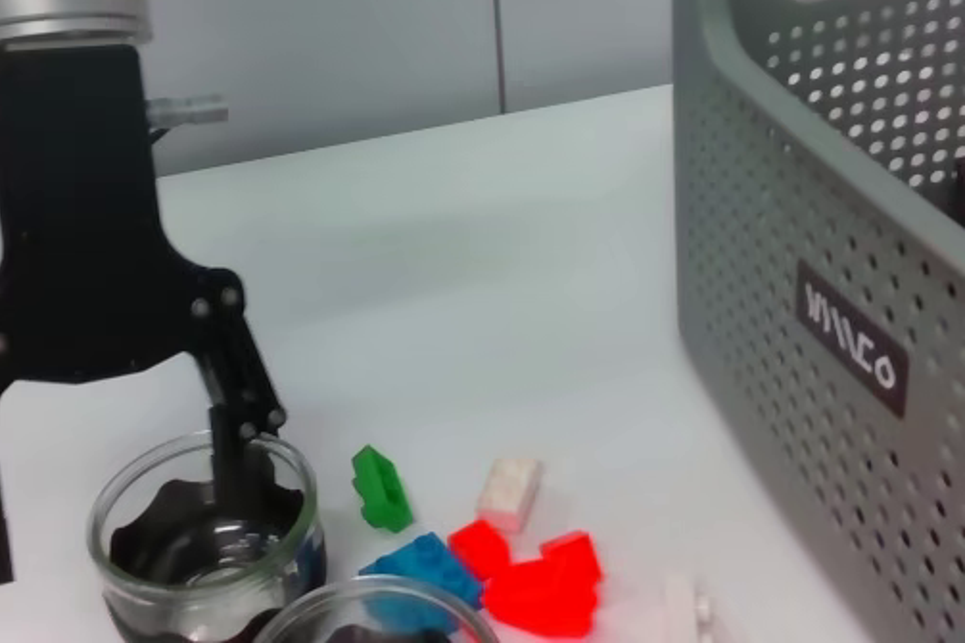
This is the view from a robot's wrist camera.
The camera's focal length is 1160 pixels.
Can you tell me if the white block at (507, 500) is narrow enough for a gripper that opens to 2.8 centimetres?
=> yes
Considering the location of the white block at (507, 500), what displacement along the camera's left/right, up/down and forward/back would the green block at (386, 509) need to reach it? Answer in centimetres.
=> 4.4 right / 0.4 up / 0.2 back
